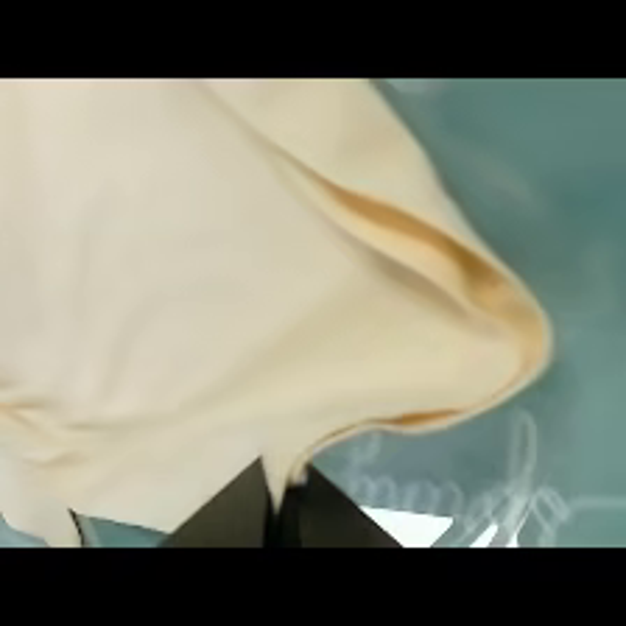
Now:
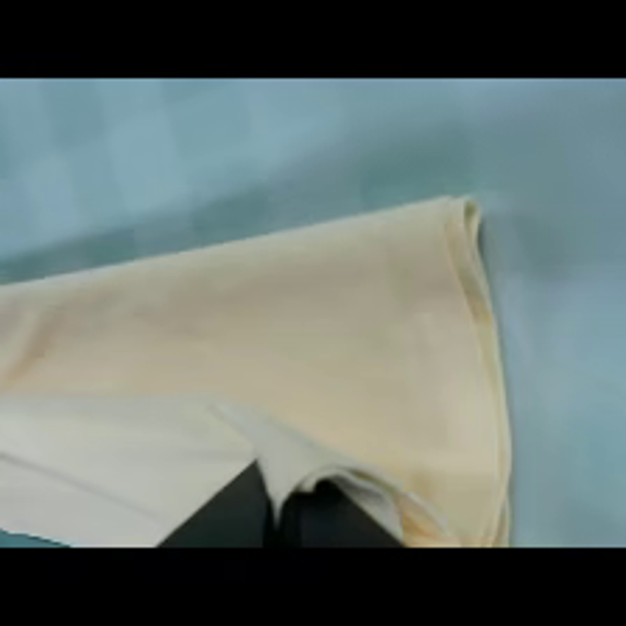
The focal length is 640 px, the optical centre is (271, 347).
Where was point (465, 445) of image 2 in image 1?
out of view
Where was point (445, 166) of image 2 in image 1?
out of view
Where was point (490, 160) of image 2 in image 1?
out of view
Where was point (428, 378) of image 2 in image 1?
out of view
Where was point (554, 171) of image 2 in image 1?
out of view
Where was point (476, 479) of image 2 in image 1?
out of view
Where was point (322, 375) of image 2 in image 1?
out of view
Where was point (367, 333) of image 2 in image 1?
out of view
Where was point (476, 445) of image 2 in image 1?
out of view
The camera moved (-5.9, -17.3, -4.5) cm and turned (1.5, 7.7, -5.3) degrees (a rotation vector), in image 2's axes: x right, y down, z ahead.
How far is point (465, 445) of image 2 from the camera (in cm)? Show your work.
Same point in image 1: out of view, so can't triangulate
Estimated depth ~ 20.5 cm
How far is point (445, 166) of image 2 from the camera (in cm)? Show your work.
Same point in image 1: out of view, so can't triangulate
Estimated depth ~ 19.3 cm
